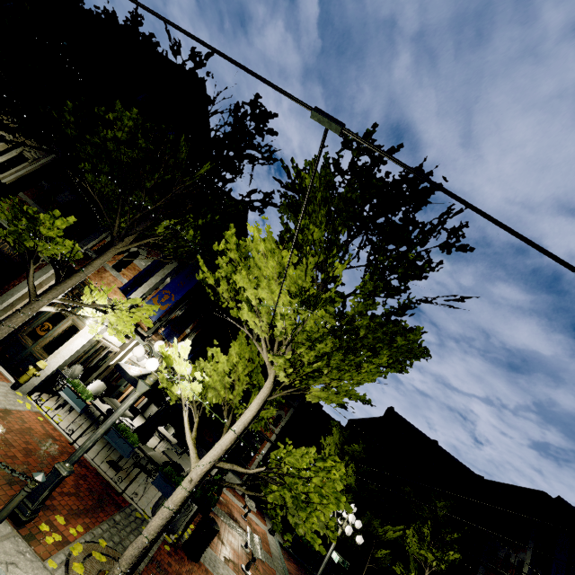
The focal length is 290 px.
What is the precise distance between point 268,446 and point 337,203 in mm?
22742

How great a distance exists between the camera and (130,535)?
6539mm

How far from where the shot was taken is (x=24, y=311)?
21.7 feet

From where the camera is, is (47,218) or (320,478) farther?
(47,218)

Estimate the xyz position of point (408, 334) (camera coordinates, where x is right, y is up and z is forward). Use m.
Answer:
(2.42, -0.94, 5.75)

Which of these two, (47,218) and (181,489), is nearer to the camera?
(181,489)

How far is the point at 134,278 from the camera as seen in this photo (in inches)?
377

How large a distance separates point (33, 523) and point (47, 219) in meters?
5.47

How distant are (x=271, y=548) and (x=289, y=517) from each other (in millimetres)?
13056

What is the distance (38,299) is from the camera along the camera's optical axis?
6.77m

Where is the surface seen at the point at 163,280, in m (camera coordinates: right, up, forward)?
(-4.70, 0.25, 10.85)

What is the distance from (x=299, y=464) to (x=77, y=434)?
7.52 metres

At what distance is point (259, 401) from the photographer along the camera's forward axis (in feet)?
19.3

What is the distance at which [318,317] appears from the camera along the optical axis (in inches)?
199

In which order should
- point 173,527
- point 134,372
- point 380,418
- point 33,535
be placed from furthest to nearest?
point 380,418, point 134,372, point 173,527, point 33,535

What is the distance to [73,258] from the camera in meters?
8.41

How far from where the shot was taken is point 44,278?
10164 mm

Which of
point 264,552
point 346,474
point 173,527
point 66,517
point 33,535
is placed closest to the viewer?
point 33,535

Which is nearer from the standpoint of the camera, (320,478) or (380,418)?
(320,478)

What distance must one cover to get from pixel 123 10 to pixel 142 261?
109285mm

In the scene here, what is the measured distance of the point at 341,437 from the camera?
19500 mm

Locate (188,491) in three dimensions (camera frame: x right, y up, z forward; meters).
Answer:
(-1.81, -3.73, 5.25)

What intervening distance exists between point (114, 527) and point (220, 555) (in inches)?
185
